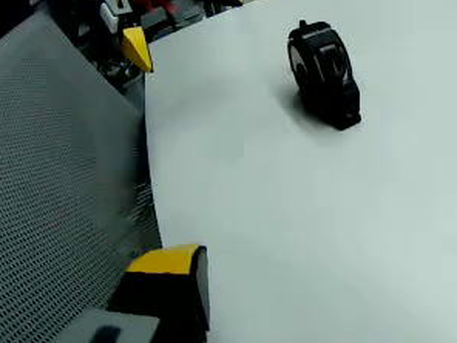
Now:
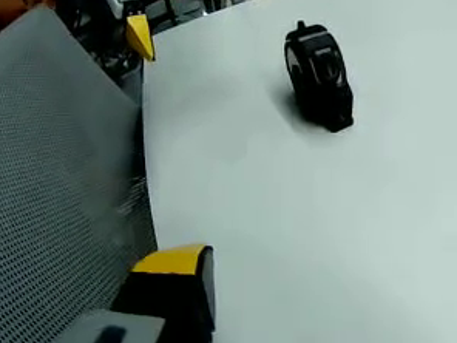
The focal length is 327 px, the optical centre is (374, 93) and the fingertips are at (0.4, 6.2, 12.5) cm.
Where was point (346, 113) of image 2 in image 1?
[353, 110]
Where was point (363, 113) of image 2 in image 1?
[368, 110]
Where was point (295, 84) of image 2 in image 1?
[300, 82]
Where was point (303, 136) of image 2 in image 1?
[309, 135]
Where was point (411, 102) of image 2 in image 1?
[418, 98]
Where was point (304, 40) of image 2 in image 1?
[308, 38]
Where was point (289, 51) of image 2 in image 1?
[292, 49]
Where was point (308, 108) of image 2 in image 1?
[313, 106]
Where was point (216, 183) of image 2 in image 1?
[222, 185]
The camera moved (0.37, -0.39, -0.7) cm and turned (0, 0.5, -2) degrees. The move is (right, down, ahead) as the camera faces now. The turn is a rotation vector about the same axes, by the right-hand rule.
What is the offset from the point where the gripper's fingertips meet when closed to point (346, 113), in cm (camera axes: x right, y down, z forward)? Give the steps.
Match in image 1: (353, 110)
Lens distortion: small
Without the rotation = (353, 110) rotated by (0, -0.5, 2) degrees = (350, 109)
Shift in x = 350 - 346 = 4 px, too small to triangulate
Estimated depth ≈ 33.2 cm
Right of the camera = (x - centre x) × depth / focal length = (346 - 374) × 33.2 / 327 = -2.8 cm
Down from the camera = (y - centre y) × depth / focal length = (113 - 93) × 33.2 / 327 = 2.0 cm
Offset = (right, down, depth) - fingertips = (-2.8, 2.0, 33.2) - (0.4, 6.2, 12.5) = (-3.2, -4.2, 20.7) cm
Would closing now pinch that exact spot? no
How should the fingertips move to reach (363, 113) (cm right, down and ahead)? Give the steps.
Match in image 1: (368, 110)
Lens distortion: small
Without the rotation = (368, 110) rotated by (0, -0.5, 2) degrees = (365, 110)
Shift in y = 110 - 113 = -3 px, too small to triangulate
Estimated depth ≈ 35.0 cm
Right of the camera = (x - centre x) × depth / focal length = (363 - 374) × 35.0 / 327 = -1.2 cm
Down from the camera = (y - centre y) × depth / focal length = (113 - 93) × 35.0 / 327 = 2.1 cm
Offset = (right, down, depth) - fingertips = (-1.2, 2.1, 35.0) - (0.4, 6.2, 12.5) = (-1.6, -4.1, 22.5) cm
Would closing now pinch that exact spot? no
